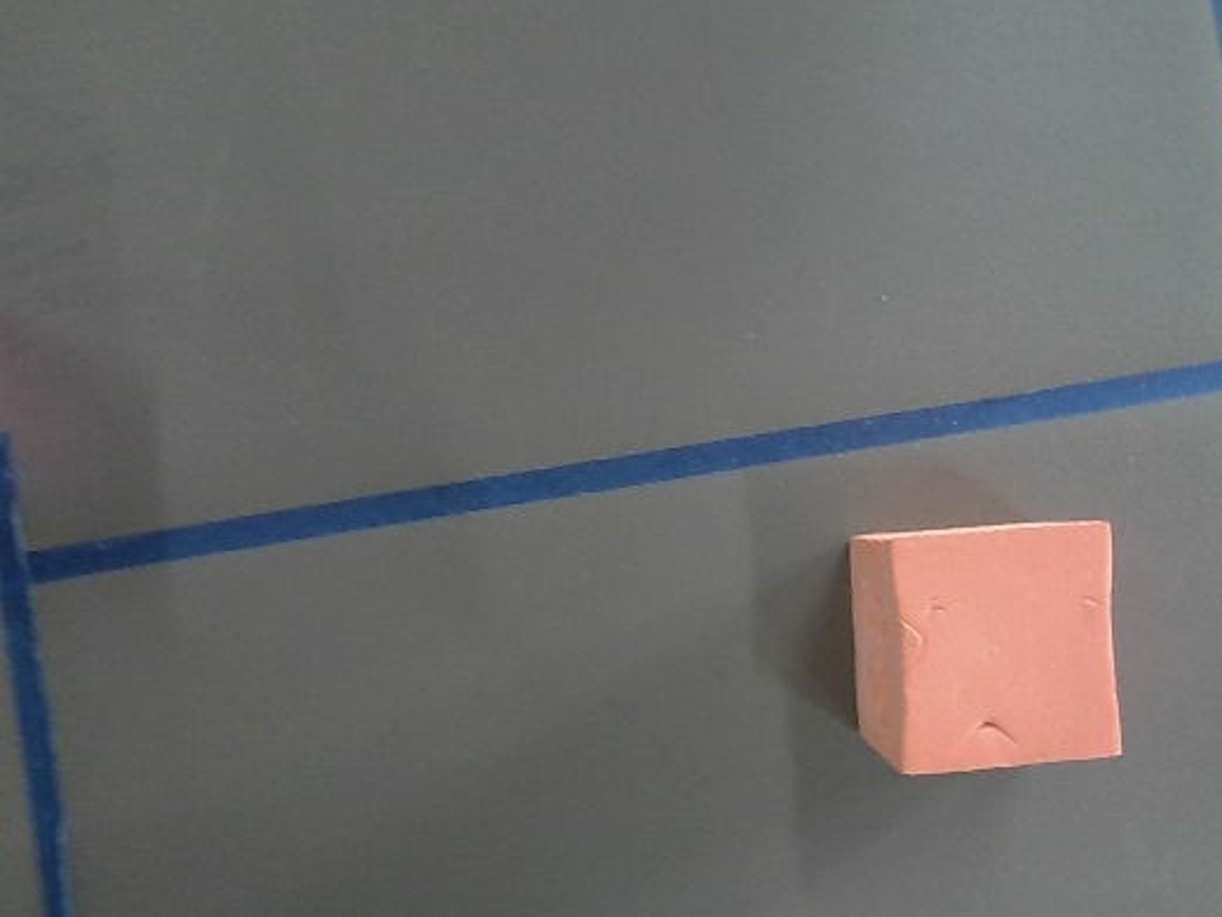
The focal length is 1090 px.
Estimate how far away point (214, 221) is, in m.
0.296
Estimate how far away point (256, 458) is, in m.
0.299
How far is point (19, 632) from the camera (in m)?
0.293
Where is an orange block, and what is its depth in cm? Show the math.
Location: (981, 625)
Edges: (858, 654), (1111, 641)
Size in the image = √((1111 − 858)² + (654 − 641)²) = 253 px
Physical size ≈ 6.7 cm
Distance = focal length × physical size ÷ size in the image = 1090 × 6.7 ÷ 253 = 28.9 cm
